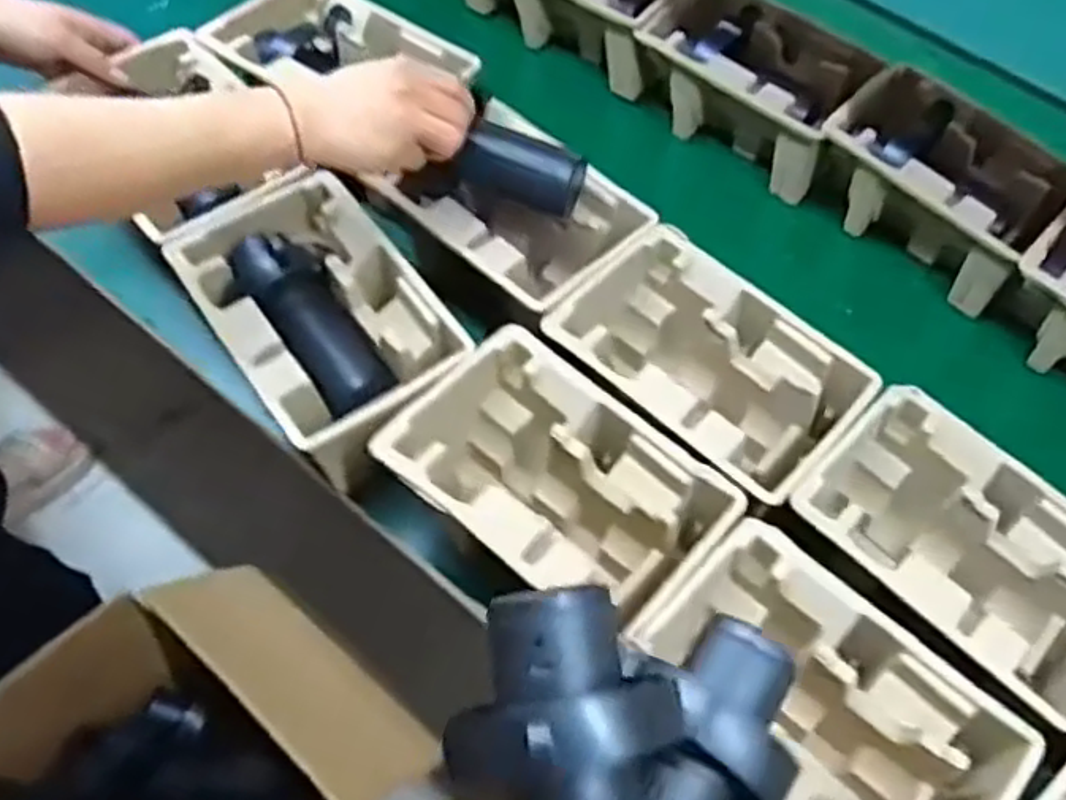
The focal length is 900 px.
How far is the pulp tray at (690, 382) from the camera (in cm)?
71.1
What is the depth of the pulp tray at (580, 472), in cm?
64.6
